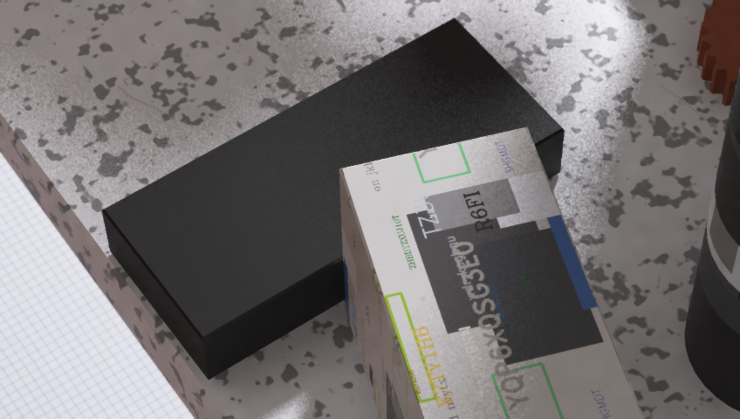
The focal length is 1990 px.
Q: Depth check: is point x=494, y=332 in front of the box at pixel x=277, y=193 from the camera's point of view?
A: yes
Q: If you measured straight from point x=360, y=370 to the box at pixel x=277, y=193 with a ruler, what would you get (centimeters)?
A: 6.4
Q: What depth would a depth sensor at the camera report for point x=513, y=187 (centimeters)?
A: 58.7
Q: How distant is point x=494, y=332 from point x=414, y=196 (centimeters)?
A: 5.2
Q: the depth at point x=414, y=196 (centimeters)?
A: 58.5
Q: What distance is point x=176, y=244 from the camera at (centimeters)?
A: 64.1
